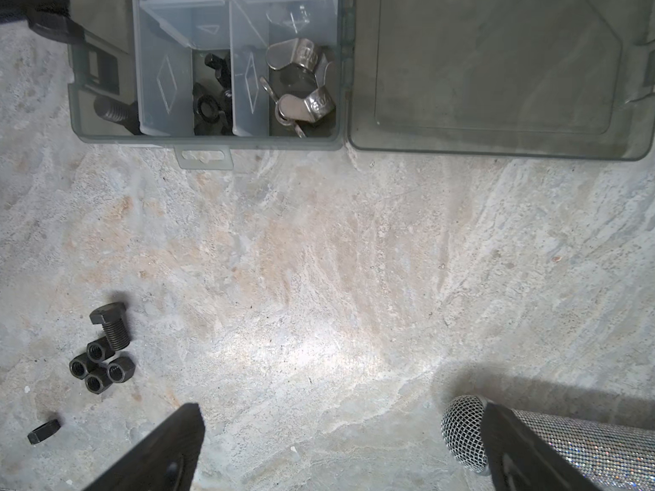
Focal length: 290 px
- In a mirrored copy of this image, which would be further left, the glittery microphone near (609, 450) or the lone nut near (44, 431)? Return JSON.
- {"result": "the glittery microphone"}
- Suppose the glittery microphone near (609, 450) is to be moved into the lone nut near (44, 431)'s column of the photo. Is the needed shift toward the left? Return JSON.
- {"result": "yes"}
